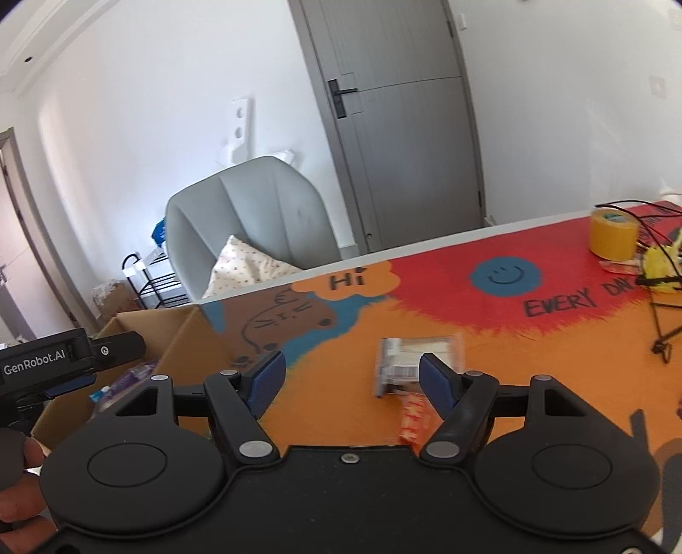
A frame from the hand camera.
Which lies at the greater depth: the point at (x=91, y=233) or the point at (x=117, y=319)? The point at (x=91, y=233)
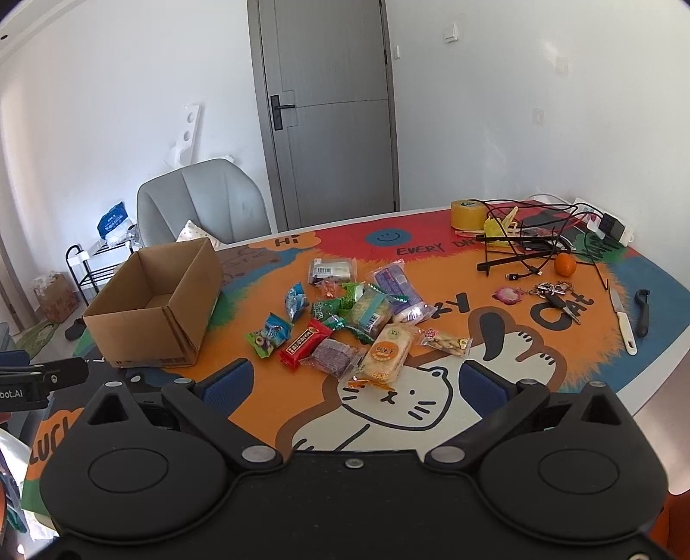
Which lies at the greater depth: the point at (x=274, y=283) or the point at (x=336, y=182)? The point at (x=336, y=182)
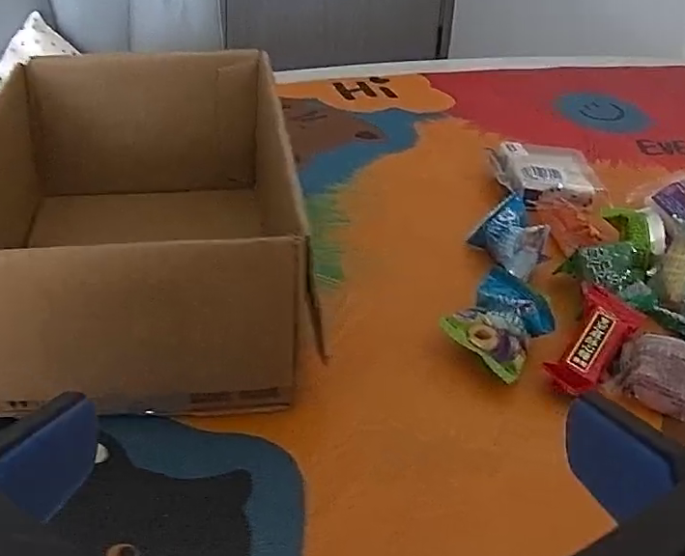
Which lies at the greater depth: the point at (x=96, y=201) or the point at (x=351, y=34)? The point at (x=351, y=34)
